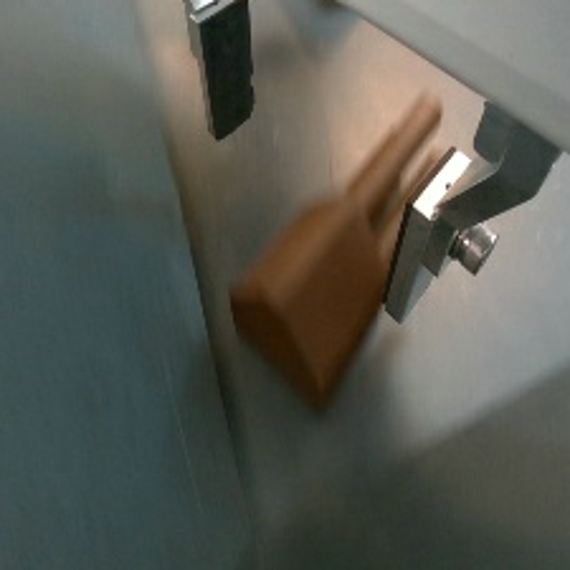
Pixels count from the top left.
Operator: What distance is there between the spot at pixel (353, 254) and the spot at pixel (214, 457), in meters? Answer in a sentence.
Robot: The 3D distance between the spot at pixel (353, 254) and the spot at pixel (214, 457) comes to 0.063 meters.
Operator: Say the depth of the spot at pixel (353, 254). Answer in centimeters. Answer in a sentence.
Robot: Measured from the camera, the spot at pixel (353, 254) is 12.8 centimeters away.
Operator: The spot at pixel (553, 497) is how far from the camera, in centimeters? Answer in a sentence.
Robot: Along the camera's viewing axis, the spot at pixel (553, 497) is 9.0 centimeters out.
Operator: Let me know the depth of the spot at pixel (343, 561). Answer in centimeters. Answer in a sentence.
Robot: The spot at pixel (343, 561) has a depth from the camera of 9.8 centimeters.
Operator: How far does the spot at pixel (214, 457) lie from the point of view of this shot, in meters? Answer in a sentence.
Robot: The estimated depth of the spot at pixel (214, 457) from the camera is 0.117 meters.
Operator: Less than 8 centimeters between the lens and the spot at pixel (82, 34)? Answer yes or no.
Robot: No.
